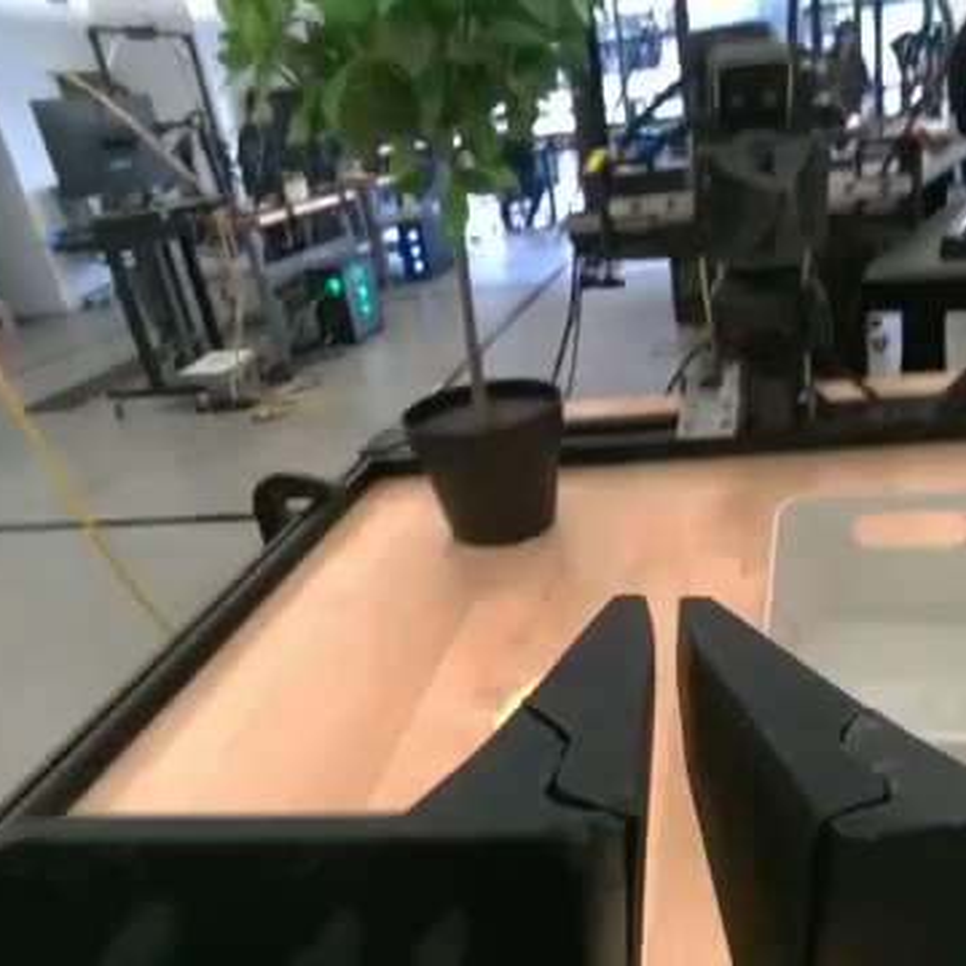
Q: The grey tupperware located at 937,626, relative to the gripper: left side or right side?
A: Right.
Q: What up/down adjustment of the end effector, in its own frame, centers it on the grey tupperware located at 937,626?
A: 6.7 in down.
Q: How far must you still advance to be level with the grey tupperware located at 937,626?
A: Approximately 12.4 in.
